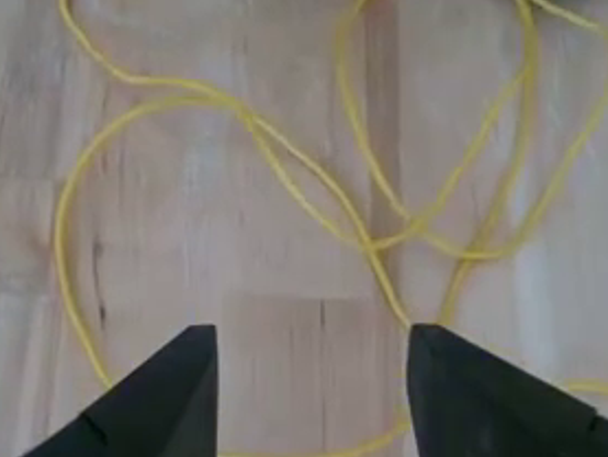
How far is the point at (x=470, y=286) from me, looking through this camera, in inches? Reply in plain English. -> The point at (x=470, y=286) sits 8.2 inches from the camera.
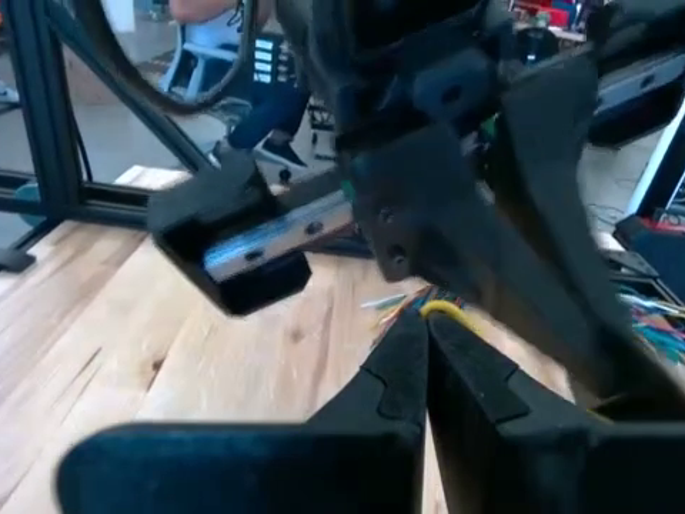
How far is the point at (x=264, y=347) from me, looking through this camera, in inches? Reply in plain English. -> The point at (x=264, y=347) sits 15.9 inches from the camera.
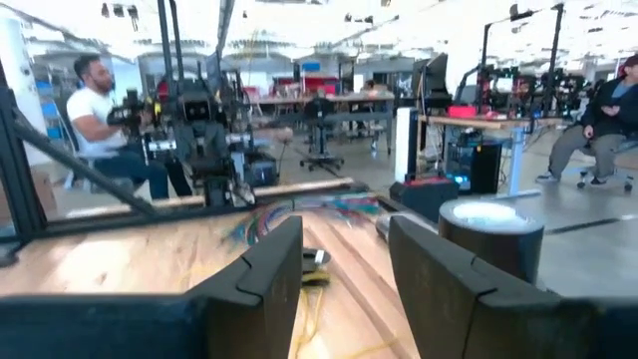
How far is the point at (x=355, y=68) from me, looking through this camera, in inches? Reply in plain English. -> The point at (x=355, y=68) sits 175.4 inches from the camera.
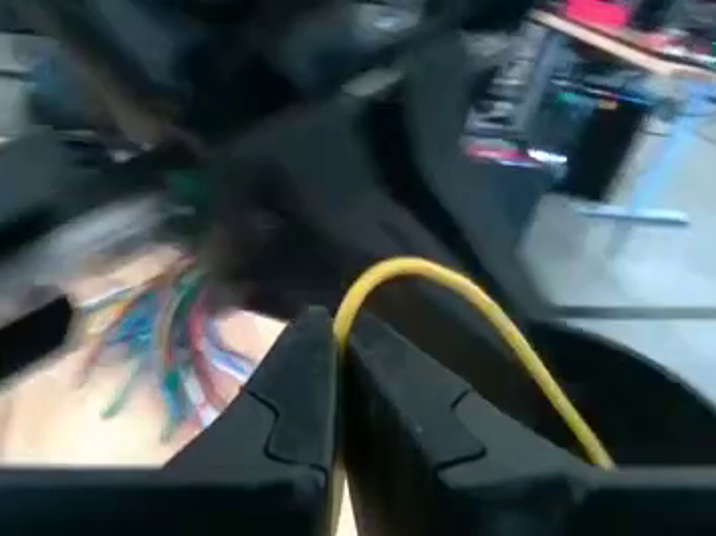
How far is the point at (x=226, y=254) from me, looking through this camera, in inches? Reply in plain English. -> The point at (x=226, y=254) sits 5.2 inches from the camera.
